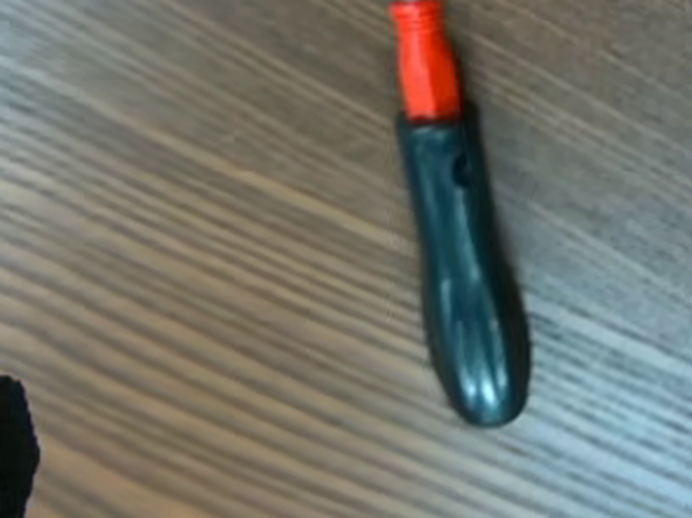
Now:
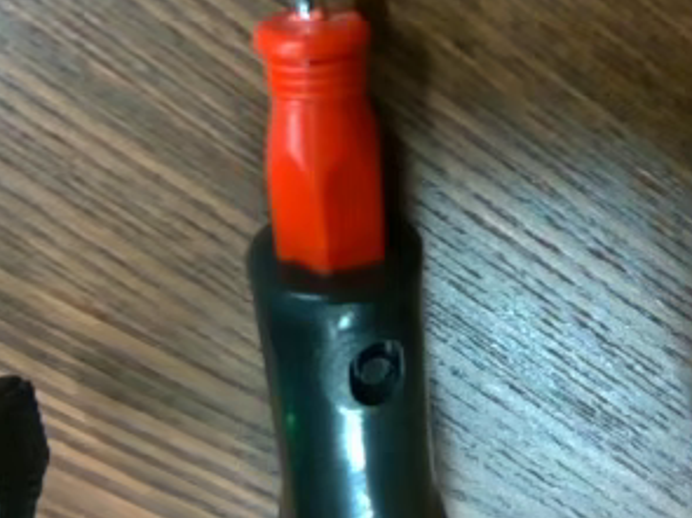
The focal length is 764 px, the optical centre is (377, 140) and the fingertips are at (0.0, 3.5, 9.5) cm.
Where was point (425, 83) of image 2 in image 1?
[474, 29]
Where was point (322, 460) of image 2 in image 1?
[441, 221]
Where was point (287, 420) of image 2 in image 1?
[419, 202]
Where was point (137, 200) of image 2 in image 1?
[327, 117]
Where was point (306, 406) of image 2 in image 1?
[428, 188]
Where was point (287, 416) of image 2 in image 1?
[419, 199]
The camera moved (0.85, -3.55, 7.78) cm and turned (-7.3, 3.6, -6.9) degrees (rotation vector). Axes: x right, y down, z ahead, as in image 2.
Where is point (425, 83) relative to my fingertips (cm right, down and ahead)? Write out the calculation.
In image 1: (474, 29)
Lens distortion: small
Corrected for the turn = (474, 29) rotated by (7.3, -3.6, 6.9) degrees = (446, -62)
Disparity in y = -62 - 83 = -145 px
Pixels from centre = -62 - 140 = -202 px
Depth = (focal length × move down - pixels from centre × move ahead) / disparity = (764 × (-3.55) - (-202) × 7.78) / (-145) = (-2712.2 - (-1571.56)) / (-145) = -1140.64 / (-145) = 7.9 cm
Right of the camera = (x - centre x) × depth / focal length = (425 - 377) × 7.9 / 764 = 0.5 cm
Down from the camera = (y - centre y) × depth / focal length = (83 - 140) × 7.9 / 764 = -0.6 cm
Offset = (right, down, depth) - fingertips = (0.5, -0.6, 7.9) - (0.0, 3.5, 9.5) = (0.5, -4.1, -1.6) cm
Would the fingertips close on that exact spot? no
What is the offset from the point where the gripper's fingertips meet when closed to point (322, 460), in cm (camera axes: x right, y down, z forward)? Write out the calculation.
In image 1: (441, 221)
Lens distortion: small
Corrected for the turn = (441, 221) rotated by (7.3, -3.6, 6.9) degrees = (388, 128)
Disparity in y = 128 - 460 = -332 px
Pixels from centre = 128 - 140 = -12 px
Depth = (focal length × move down - pixels from centre × move ahead) / disparity = (764 × (-3.55) - (-12) × 7.78) / (-332) = (-2712.2 - (-93.36)) / (-332) = -2618.84 / (-332) = 7.9 cm
Right of the camera = (x - centre x) × depth / focal length = (322 - 377) × 7.9 / 764 = -0.6 cm
Down from the camera = (y - centre y) × depth / focal length = (460 - 140) × 7.9 / 764 = 3.3 cm
Offset = (right, down, depth) - fingertips = (-0.6, 3.3, 7.9) - (0.0, 3.5, 9.5) = (-0.6, -0.2, -1.6) cm
Would the fingertips close on that exact spot? yes
